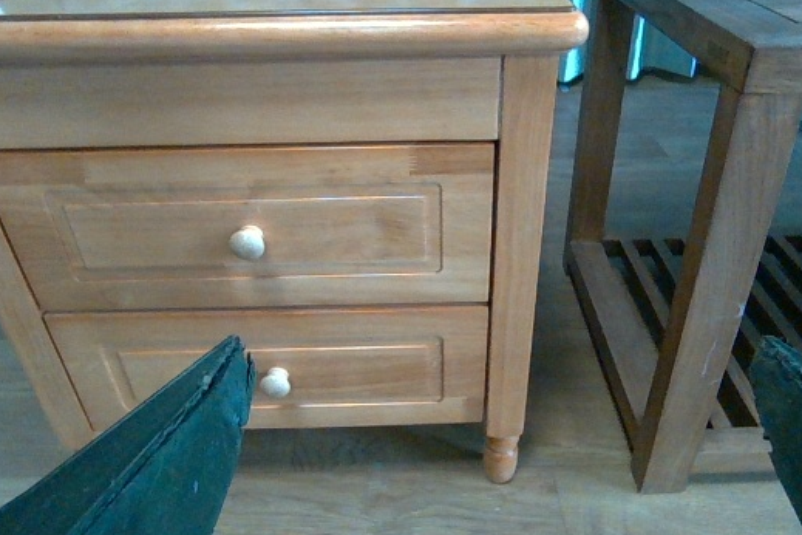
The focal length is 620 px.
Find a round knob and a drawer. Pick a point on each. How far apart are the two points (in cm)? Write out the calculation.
Round knob: pixel (248, 240), depth ≈ 45.3 cm
Drawer: pixel (354, 224), depth ≈ 46.8 cm
Offset in the image plane ≈ 7.8 cm
Depth offset = 46.8 − 45.3 = 1.5 cm
Straight-line distance = √(offset in the image plane² + depth offset²) = √(7.8² + 1.5²) = 7.9 cm
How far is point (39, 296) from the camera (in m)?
0.48
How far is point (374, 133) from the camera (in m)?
0.43
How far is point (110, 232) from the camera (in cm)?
46.0
